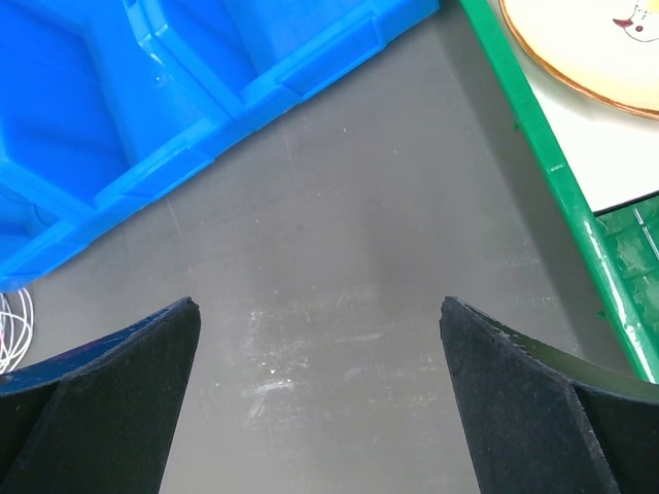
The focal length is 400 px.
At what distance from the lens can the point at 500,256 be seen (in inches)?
10.42

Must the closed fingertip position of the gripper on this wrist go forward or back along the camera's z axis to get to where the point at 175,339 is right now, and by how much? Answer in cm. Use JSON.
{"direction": "back", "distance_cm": 2.4}

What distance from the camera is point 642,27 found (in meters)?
0.221

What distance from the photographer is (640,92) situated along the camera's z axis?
0.709ft

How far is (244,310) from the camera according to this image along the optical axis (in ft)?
1.092

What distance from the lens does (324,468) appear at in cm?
30.3

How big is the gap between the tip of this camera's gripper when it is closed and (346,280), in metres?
0.154

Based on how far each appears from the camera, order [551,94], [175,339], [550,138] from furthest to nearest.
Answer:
[551,94]
[550,138]
[175,339]

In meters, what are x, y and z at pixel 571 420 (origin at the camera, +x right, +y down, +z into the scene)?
(0.043, 0.030, 0.071)

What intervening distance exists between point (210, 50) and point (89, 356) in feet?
0.783

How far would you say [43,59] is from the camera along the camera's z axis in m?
0.344

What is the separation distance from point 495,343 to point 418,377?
0.630 feet

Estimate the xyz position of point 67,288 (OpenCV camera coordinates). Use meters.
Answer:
(-0.266, 0.039, 0.406)

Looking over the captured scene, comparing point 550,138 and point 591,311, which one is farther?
point 591,311

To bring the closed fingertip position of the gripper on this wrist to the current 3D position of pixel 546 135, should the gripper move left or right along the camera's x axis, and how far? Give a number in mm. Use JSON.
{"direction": "right", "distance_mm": 113}

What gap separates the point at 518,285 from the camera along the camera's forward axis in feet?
0.855

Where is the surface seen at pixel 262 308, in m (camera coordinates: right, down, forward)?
(-0.055, 0.047, 0.327)

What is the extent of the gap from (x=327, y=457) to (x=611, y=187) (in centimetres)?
26.1

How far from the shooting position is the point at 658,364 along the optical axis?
0.600 ft

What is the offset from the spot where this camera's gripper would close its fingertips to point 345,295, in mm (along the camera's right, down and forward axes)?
(16, 14, 153)

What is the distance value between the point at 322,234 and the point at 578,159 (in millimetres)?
173

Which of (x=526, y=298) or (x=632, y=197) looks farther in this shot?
(x=526, y=298)

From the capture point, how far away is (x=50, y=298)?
1.358ft

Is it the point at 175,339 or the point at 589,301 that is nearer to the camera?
the point at 175,339

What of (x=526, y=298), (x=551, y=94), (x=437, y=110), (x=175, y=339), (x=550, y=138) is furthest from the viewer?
(x=437, y=110)

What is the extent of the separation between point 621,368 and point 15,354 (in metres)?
0.547

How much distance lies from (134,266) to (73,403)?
33.1 cm
